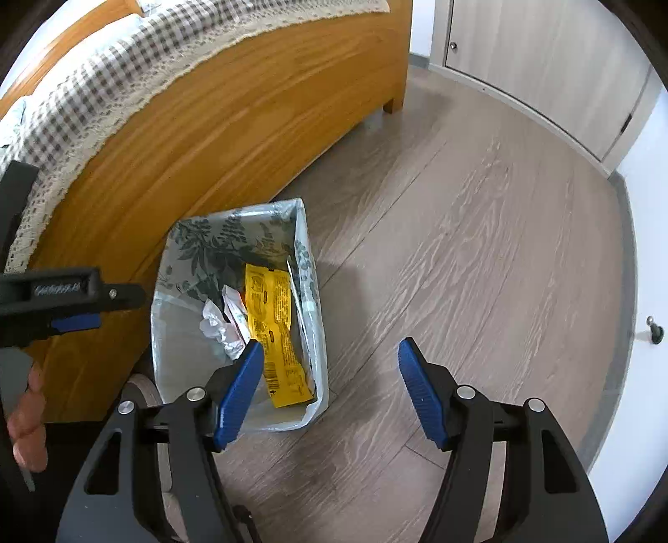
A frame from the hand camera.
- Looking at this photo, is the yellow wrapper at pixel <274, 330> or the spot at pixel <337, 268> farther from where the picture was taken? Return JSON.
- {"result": "spot at pixel <337, 268>"}
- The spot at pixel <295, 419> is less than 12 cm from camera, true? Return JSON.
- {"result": false}
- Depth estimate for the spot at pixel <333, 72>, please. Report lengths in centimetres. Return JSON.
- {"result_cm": 36.6}
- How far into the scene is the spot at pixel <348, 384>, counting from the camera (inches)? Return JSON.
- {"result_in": 16.0}
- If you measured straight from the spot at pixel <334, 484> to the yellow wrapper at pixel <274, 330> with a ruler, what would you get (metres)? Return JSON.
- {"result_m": 0.295}
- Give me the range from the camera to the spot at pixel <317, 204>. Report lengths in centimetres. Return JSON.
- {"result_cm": 54.8}
